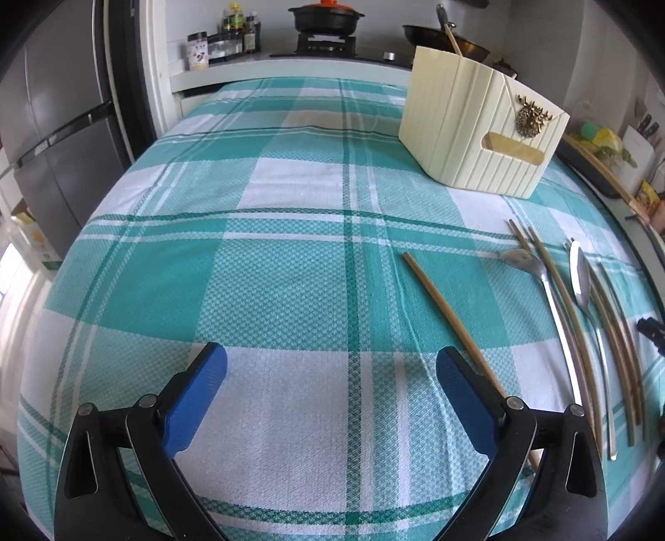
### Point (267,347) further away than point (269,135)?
no

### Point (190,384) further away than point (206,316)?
no

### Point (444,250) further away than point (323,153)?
no

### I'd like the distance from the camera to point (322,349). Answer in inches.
approximately 4.6 inches

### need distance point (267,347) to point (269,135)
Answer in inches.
approximately 9.5 inches

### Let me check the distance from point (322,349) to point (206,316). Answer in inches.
approximately 2.5 inches

